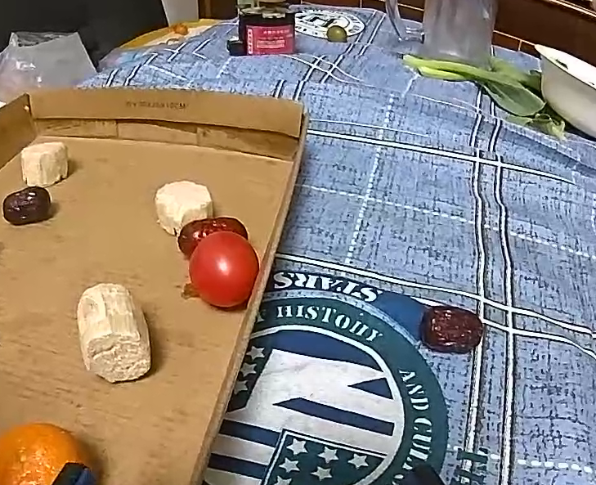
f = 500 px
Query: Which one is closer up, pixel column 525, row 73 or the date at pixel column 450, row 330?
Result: the date at pixel column 450, row 330
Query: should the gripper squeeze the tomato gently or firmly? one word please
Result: gently
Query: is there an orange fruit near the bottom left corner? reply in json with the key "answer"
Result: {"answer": "yes"}
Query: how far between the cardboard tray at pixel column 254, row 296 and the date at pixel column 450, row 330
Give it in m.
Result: about 0.084m
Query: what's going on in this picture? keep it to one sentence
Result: a cardboard tray holding pale chunky cylinders, dark wrinkled dates, a tomato and an orange sits on a blue patterned cloth, with another date on the cloth and some leafy greens, a bowl and a clear jug further back.
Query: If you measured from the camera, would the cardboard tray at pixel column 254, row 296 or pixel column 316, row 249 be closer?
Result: the cardboard tray at pixel column 254, row 296
